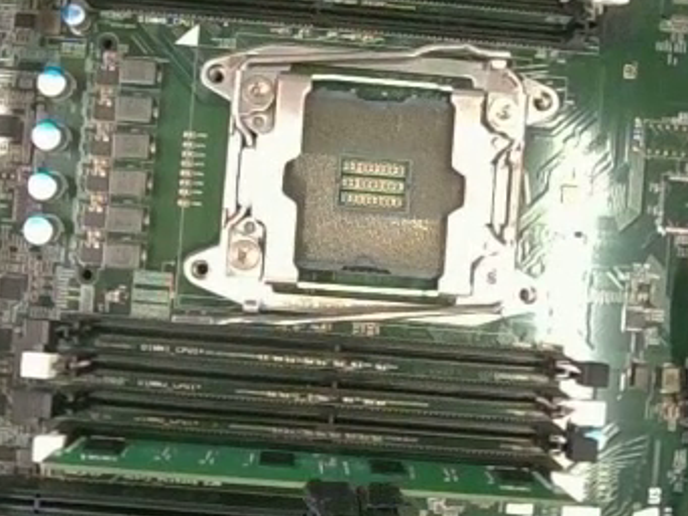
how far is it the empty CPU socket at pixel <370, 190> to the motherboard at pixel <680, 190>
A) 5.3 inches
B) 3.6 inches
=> B
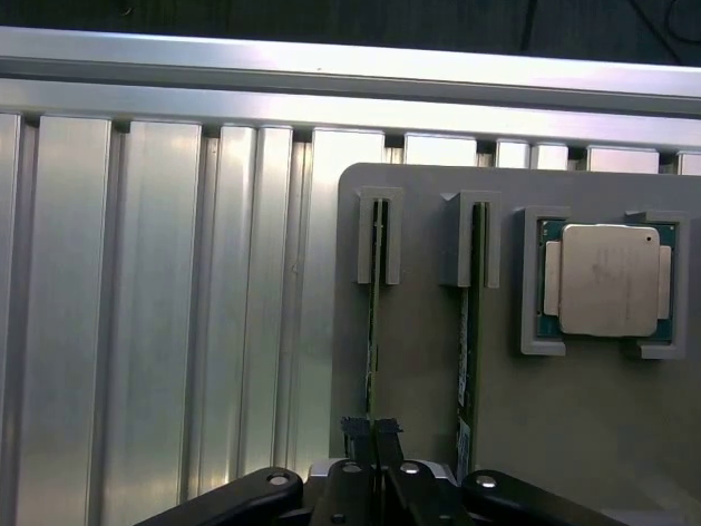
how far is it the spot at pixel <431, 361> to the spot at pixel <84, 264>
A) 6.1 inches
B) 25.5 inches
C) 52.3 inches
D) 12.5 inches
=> A
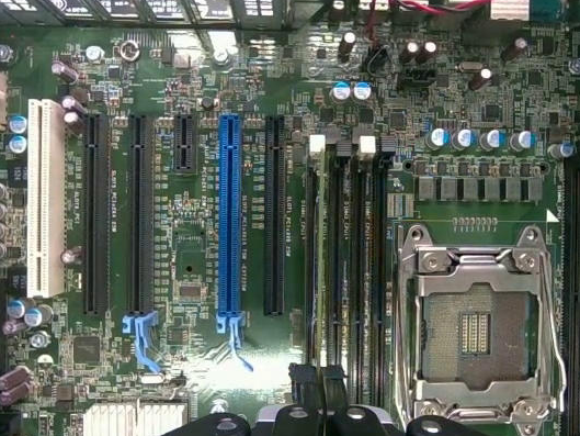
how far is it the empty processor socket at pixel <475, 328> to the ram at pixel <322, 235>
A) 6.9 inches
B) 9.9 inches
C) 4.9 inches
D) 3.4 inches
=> D
